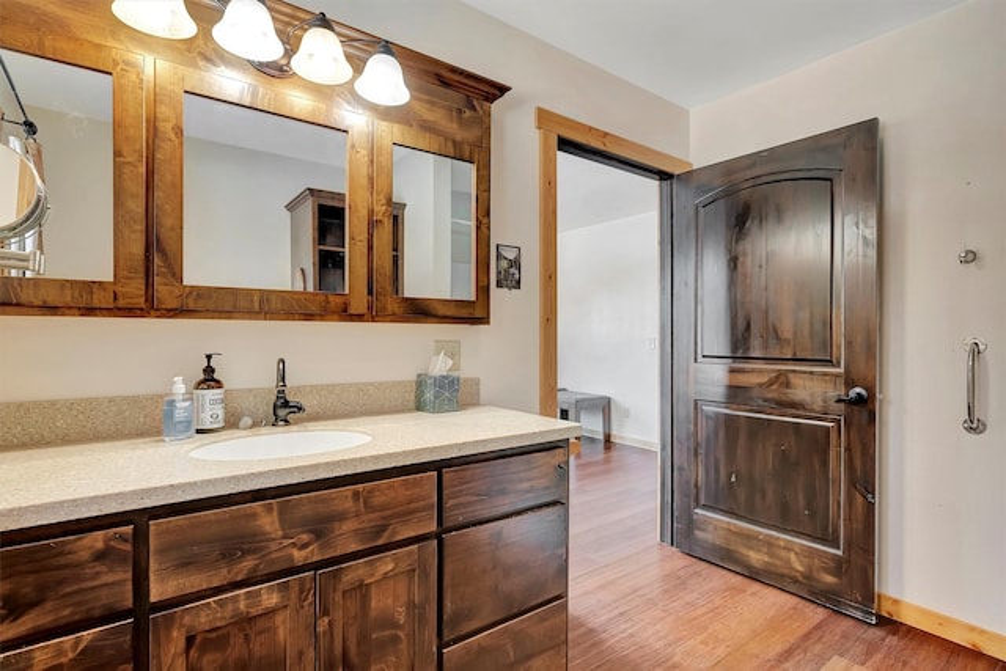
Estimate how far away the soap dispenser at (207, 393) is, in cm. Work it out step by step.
Edges: (207, 353), (210, 432)
True size ≈ 21.4 cm
Size in the image = √((210 - 207)² + (432 - 353)²) = 79 px
Focal length ≈ 490 px
Distance from the camera = focal length · true size / size in the image = 490 · 21.4 / 79 = 132.7 cm
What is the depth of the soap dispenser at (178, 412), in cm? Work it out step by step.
Edges: (178, 376), (178, 440)
True size ≈ 16.3 cm
Size in the image = 440 - 376 = 64 px
Distance from the camera = focal length · true size / size in the image = 490 · 16.3 / 64 = 124.8 cm
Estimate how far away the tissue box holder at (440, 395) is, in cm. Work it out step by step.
Edges: (414, 392), (459, 392)
True size ≈ 15.4 cm
Size in the image = 459 - 414 = 45 px
Distance from the camera = focal length · true size / size in the image = 490 · 15.4 / 45 = 167.7 cm
